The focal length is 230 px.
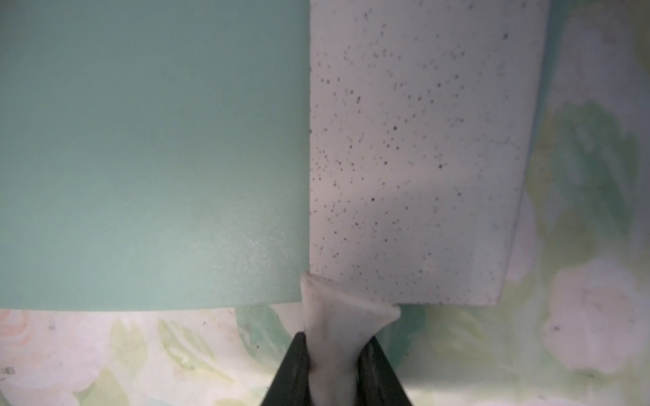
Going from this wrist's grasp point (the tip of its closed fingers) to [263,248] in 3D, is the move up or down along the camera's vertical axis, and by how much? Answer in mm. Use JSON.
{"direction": "up", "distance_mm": 36}

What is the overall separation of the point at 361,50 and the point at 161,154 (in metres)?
0.080

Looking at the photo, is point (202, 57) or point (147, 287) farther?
point (147, 287)

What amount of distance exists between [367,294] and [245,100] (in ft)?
0.258

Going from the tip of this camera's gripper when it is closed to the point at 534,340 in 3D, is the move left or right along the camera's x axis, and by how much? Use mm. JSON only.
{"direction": "right", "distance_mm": 81}

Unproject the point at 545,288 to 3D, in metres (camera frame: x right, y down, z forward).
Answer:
(0.081, 0.028, 0.085)

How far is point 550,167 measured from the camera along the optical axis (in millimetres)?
76

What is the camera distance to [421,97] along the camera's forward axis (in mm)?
76

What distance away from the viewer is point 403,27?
0.239 feet

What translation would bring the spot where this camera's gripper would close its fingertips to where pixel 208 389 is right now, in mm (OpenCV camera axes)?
(-60, 34, 18)

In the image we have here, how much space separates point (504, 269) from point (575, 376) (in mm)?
53

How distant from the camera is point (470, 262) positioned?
84mm

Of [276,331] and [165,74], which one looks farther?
[276,331]

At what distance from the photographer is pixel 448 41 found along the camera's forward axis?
72 millimetres

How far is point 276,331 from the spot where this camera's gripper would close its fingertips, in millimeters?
24

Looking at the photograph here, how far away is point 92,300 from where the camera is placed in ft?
0.346

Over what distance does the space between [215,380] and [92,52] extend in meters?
0.136

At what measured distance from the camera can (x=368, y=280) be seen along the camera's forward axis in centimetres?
8.5

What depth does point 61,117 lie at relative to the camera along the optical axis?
86mm

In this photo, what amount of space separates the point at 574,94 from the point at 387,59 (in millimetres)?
59

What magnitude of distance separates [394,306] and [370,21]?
9.1 centimetres

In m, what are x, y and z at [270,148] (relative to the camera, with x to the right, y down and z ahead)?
(-0.020, -0.020, 0.082)

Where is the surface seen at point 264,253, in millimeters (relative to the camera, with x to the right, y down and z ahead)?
(-25, 17, 90)

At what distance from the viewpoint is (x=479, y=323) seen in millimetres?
90

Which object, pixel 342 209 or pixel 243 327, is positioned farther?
pixel 243 327
